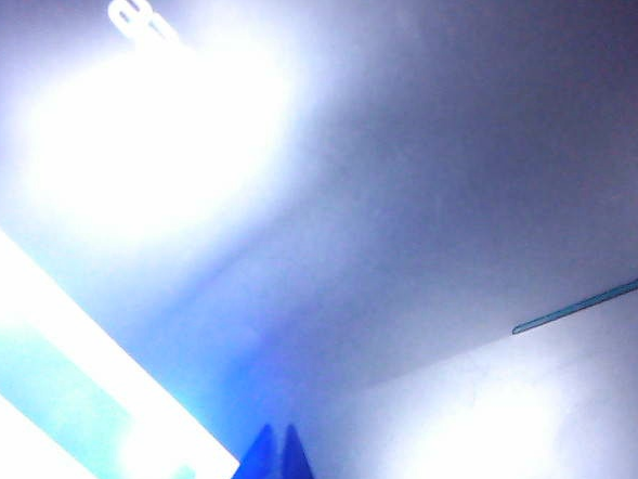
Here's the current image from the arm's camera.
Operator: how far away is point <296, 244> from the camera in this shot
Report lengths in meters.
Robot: Estimated at 0.138 m.
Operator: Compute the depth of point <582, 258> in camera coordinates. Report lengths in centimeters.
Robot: Looks like 13.3 cm.
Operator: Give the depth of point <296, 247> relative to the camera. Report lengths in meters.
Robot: Roughly 0.138 m from the viewpoint.
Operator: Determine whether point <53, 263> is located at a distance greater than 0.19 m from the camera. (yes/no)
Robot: No
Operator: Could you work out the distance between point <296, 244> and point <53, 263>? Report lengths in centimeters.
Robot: Estimated: 7.1 cm.
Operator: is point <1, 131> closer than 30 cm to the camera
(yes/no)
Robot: Yes
